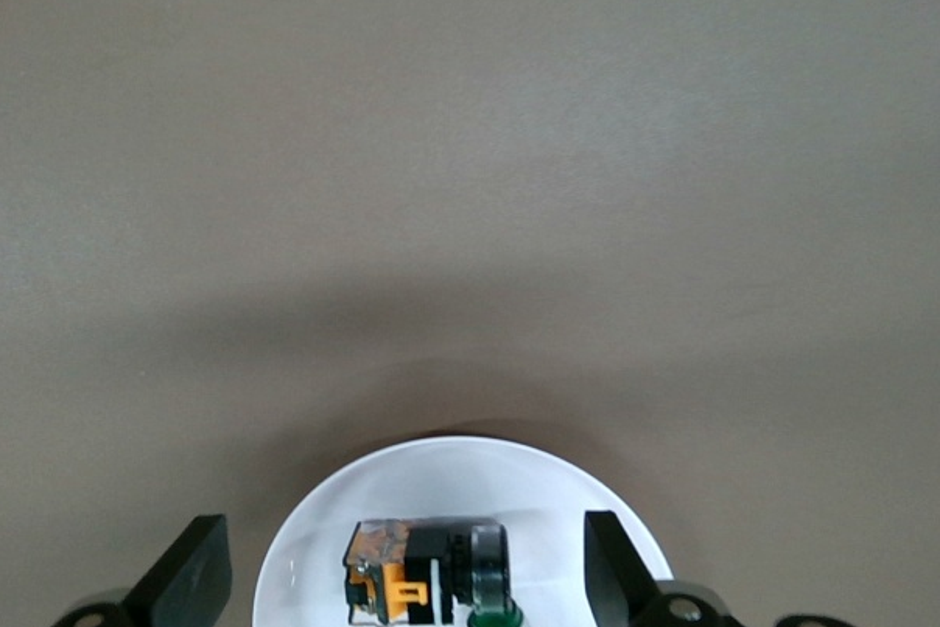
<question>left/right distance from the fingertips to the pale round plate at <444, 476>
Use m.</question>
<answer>0.011 right</answer>
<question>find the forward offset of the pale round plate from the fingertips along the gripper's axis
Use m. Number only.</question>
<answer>0.094</answer>
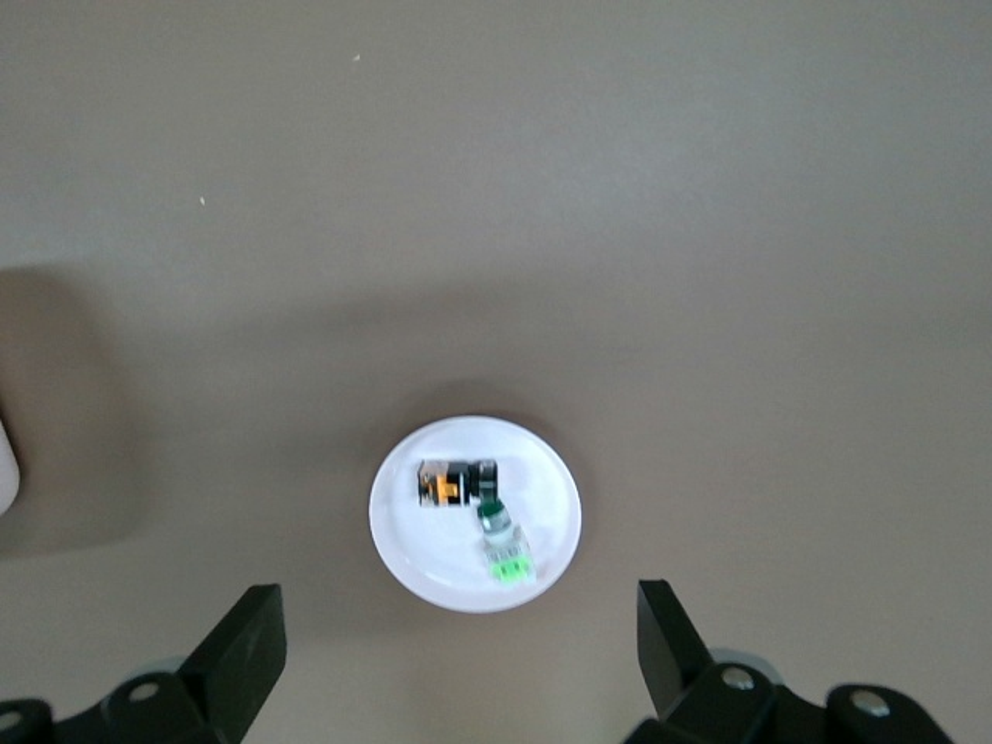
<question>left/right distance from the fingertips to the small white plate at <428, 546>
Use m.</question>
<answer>0.049 left</answer>
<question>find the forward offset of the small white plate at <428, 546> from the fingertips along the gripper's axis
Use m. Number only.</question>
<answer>0.364</answer>
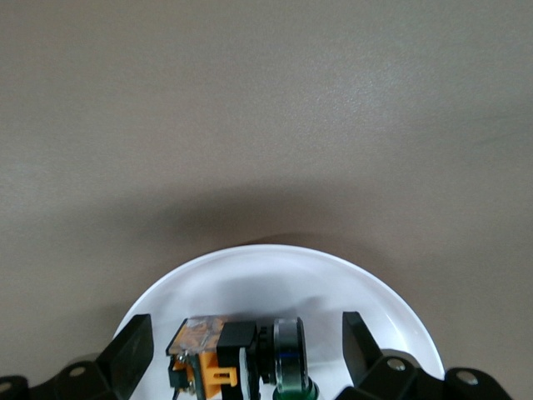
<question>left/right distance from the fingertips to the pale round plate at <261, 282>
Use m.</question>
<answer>0.007 right</answer>
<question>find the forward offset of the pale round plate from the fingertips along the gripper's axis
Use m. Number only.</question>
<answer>0.014</answer>
